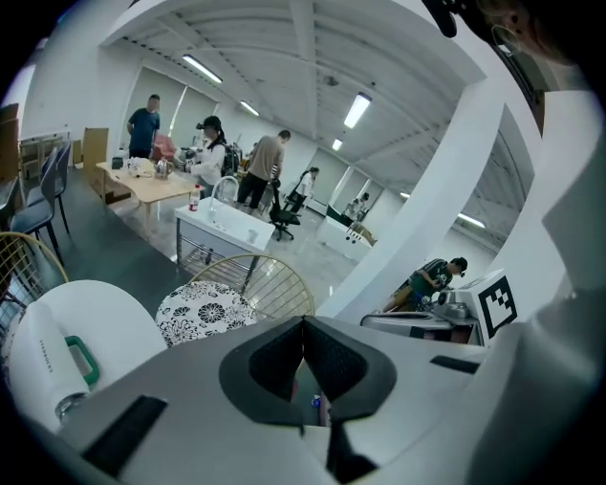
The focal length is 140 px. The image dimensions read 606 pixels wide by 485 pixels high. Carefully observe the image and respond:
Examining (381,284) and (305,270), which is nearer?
(381,284)

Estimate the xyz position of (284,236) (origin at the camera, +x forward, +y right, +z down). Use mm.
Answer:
(3141, -410, -126)

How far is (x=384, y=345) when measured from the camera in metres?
0.056

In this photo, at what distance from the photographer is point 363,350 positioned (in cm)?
5.4

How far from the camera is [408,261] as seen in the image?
72.8 centimetres

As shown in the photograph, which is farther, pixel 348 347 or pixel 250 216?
pixel 250 216

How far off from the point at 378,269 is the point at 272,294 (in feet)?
4.436

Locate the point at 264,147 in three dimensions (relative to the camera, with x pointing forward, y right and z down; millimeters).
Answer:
(2132, -653, -1596)

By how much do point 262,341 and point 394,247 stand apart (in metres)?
0.892

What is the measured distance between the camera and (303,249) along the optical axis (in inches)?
121.20

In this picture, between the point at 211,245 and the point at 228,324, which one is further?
the point at 211,245

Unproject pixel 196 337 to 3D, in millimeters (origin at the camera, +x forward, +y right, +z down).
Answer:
(396, -386, 343)

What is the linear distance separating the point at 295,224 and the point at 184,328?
2.646 metres

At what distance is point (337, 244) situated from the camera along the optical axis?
3776 millimetres

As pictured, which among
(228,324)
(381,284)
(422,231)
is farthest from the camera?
(381,284)

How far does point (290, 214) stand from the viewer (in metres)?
2.893

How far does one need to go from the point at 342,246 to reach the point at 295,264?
1.774 meters

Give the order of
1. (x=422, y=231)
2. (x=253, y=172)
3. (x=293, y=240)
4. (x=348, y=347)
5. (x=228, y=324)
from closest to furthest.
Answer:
(x=348, y=347), (x=228, y=324), (x=422, y=231), (x=253, y=172), (x=293, y=240)

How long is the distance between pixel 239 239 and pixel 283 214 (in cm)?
193.4

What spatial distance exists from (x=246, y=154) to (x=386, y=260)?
18.837 feet

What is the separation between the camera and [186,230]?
912 millimetres

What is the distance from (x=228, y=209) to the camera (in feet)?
4.017

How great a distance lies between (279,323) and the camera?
88 millimetres
